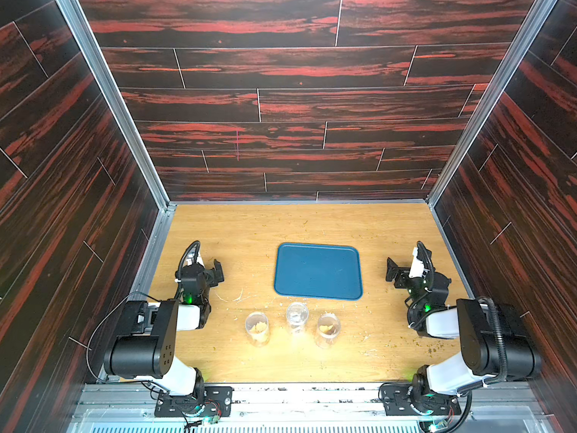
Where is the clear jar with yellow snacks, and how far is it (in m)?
(256, 323), 0.817 m
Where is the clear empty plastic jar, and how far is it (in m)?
(297, 312), 0.866 m
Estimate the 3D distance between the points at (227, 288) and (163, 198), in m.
0.53
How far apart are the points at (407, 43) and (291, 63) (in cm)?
32.1
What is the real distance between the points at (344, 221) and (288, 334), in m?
0.53
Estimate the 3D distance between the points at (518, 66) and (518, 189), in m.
0.36
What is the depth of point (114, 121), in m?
0.93
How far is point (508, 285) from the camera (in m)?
0.83
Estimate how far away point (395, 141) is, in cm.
101.0
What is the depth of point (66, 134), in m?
0.71
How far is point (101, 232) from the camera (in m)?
0.84
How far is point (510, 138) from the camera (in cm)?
82.4
